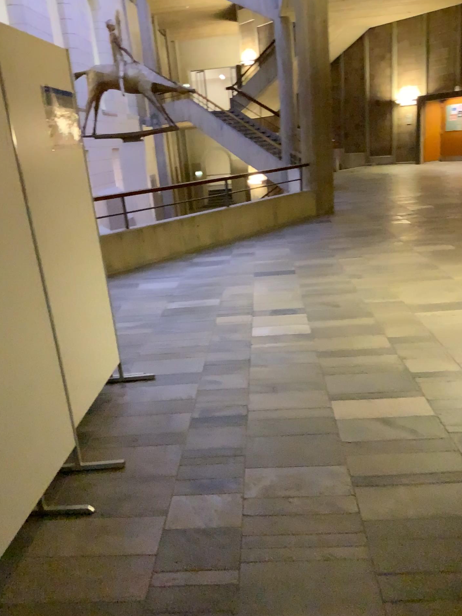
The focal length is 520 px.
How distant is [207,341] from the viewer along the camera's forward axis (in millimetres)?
3859

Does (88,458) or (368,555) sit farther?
(88,458)

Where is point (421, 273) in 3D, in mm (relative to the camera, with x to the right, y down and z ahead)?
(1814, -332, 4927)

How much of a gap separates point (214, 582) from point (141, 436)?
103 centimetres

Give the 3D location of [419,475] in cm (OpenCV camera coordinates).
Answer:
(79, 70, 217)

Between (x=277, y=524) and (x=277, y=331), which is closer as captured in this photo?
(x=277, y=524)

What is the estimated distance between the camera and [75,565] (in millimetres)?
1867

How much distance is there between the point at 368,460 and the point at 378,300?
7.51ft

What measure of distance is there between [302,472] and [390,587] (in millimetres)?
660

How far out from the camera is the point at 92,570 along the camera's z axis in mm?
1838

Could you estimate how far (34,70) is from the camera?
234cm

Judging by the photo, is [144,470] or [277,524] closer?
[277,524]

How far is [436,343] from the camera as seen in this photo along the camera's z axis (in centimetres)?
344

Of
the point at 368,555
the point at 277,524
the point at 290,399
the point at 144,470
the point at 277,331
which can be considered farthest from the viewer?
the point at 277,331

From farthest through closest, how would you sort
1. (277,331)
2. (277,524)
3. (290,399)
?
1. (277,331)
2. (290,399)
3. (277,524)

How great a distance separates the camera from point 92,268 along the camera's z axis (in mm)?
3035

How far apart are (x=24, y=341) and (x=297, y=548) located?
1279mm

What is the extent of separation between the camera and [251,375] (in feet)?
10.6

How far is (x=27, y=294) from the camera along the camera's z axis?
206cm

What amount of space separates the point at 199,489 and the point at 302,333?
6.01 feet

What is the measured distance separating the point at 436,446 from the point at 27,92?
2.40 meters

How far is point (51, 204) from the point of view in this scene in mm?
2456

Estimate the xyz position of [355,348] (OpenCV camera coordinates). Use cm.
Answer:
(84, 27, 349)
